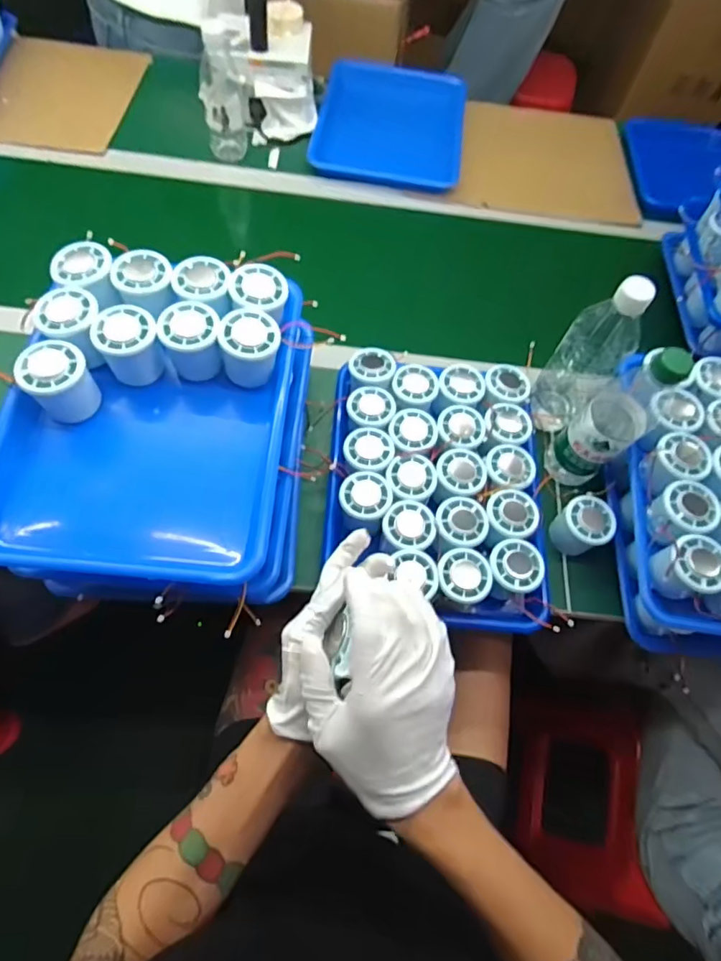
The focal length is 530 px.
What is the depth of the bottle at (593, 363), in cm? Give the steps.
Edge pixels: (652, 281), (533, 421)
Actual size ≈ 20.9 cm
Size in the image = √((652 - 533)² + (421 - 281)²) = 184 px
Depth = focal length × actual size / size in the image = 530 × 20.9 / 184 = 60.2 cm
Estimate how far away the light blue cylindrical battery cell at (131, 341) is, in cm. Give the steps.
Edge pixels: (129, 305), (129, 386)
Actual size ≈ 8.0 cm
Size in the image = 386 - 305 = 81 px
Depth = focal length × actual size / size in the image = 530 × 8.0 / 81 = 52.3 cm
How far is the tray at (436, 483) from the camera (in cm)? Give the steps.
Edge pixels: (450, 367), (450, 627)
Actual size ≈ 30.4 cm
Size in the image = 627 - 367 = 260 px
Depth = focal length × actual size / size in the image = 530 × 30.4 / 260 = 62.0 cm
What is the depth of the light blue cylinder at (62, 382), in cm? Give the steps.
Edge pixels: (26, 347), (96, 413)
Actual size ≈ 8.9 cm
Size in the image = √((96 - 26)² + (413 - 347)²) = 96 px
Depth = focal length × actual size / size in the image = 530 × 8.9 / 96 = 49.1 cm
